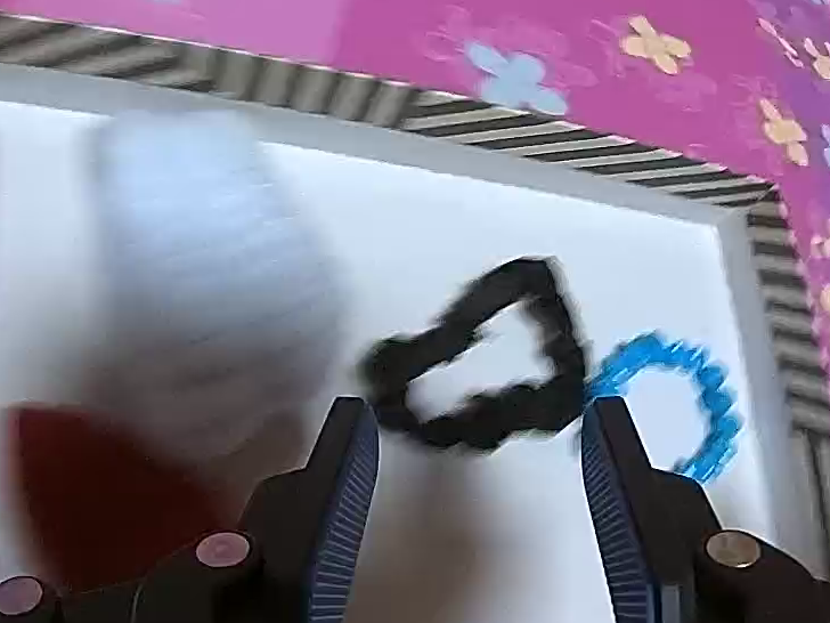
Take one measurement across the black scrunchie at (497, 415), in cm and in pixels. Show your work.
Real size ≈ 4.2 cm
Edge pixels: (452, 302), (499, 444)
Size in the image = √((499 - 452)² + (444 - 302)²) = 150 px
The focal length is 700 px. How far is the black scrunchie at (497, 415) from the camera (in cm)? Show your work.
Distance = focal length · real size / size in the image = 700 · 4.2 / 150 = 19.6 cm
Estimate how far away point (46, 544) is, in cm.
12.9
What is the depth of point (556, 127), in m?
0.21
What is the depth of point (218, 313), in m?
0.14
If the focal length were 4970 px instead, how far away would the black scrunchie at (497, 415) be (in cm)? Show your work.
Distance = focal length · real size / size in the image = 4970 · 4.2 / 150 = 139.2 cm
